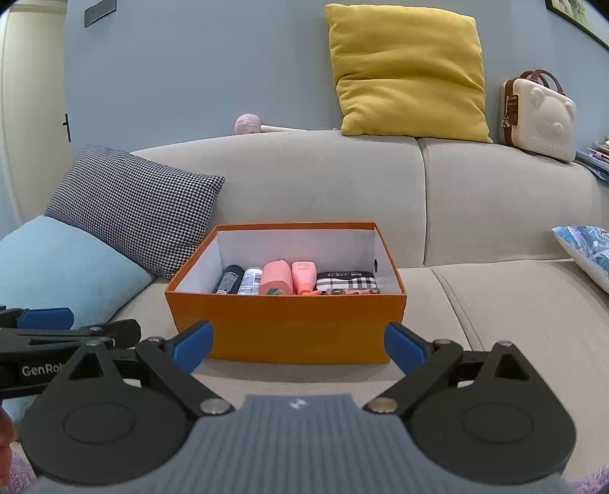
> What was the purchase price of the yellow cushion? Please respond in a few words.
The photograph cannot show that.
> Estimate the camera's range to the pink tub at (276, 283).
It's 0.458 m away.
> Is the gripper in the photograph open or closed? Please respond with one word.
Open
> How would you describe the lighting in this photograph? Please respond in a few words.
Bright and even indoor lighting.
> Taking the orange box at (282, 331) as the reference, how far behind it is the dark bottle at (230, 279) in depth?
Depth difference is 0.163 m.
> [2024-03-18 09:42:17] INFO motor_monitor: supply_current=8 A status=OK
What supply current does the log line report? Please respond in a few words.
8 A
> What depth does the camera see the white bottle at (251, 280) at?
0.507 m.
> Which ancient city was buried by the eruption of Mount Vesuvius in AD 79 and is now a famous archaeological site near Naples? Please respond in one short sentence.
The city was Pompeii.
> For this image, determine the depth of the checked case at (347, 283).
Roughly 0.492 m.
